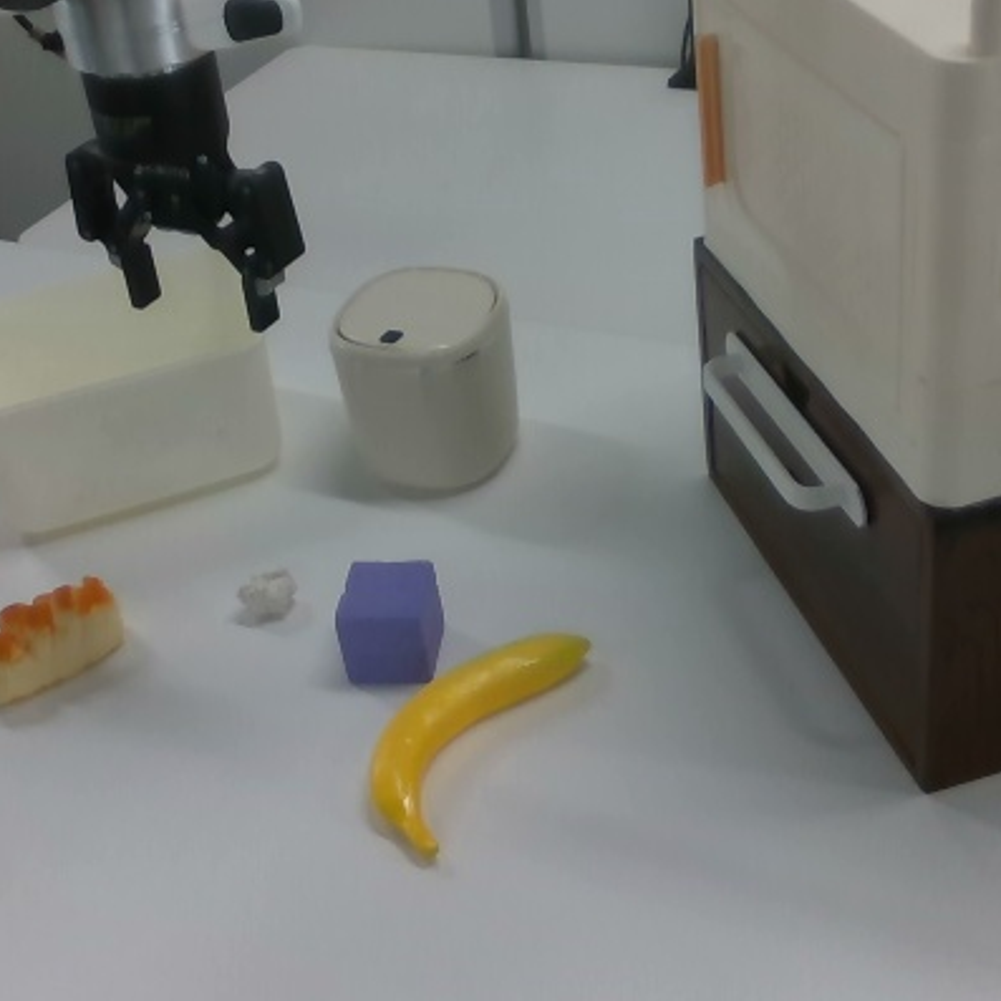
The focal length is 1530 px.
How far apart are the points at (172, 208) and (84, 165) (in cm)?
7.0
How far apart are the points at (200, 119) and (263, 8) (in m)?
0.07
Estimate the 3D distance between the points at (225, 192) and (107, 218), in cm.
11.3
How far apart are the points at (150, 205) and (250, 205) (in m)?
0.08
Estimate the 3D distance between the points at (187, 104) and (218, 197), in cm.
5.8
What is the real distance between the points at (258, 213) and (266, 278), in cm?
4.9
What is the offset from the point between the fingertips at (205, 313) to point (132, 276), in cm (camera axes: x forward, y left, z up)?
0.1, 4.5, 2.3
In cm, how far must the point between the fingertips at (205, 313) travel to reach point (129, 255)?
5.8
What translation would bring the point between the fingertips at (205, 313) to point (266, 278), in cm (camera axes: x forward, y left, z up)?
-4.7, -4.4, 1.8
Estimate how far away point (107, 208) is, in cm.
94.6
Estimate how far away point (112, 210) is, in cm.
94.5
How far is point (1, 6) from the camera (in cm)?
72.6
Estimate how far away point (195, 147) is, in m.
0.85
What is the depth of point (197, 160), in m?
0.86
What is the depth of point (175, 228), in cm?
89.9
